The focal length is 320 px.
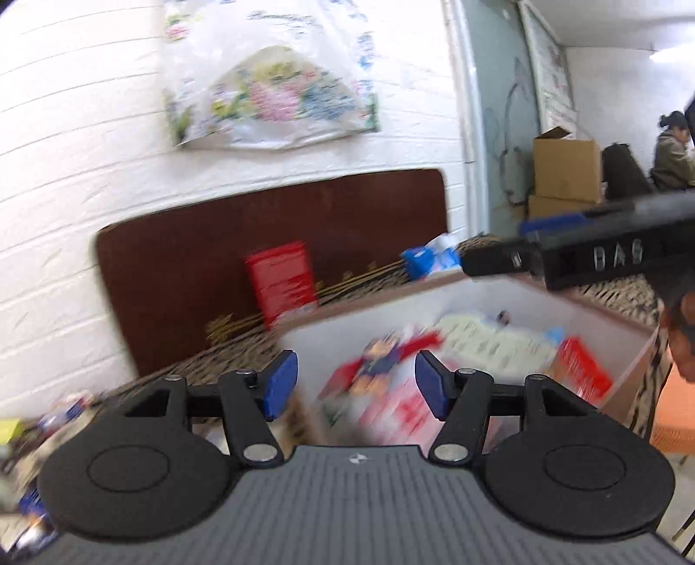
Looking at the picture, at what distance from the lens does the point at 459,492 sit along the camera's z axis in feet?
0.15

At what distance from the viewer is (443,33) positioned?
2.296ft

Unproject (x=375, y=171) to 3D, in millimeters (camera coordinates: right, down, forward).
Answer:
(40, -243, 650)

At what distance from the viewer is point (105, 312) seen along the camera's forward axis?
36.5 centimetres

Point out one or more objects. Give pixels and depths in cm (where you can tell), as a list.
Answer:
- white-walled cardboard box (348, 335)
- red carton (582, 370): 23.1 cm
- seated person (669, 152)

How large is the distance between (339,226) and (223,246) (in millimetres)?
230

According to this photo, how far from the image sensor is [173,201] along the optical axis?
0.42 meters

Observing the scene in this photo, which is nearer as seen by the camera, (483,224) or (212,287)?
(212,287)

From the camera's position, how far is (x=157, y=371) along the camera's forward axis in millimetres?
417

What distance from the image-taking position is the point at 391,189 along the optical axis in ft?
2.23

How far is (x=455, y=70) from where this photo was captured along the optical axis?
2.458ft

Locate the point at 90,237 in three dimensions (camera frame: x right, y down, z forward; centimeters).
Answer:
(-36.9, -7.1, 33.6)

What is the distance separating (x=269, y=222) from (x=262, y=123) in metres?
0.17

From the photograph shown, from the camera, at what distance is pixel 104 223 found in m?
0.35

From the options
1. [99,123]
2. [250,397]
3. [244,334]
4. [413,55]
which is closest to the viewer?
[250,397]

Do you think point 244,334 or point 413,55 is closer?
point 244,334

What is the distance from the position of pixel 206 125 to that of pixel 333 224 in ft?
0.97

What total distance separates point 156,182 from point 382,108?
49.1 centimetres
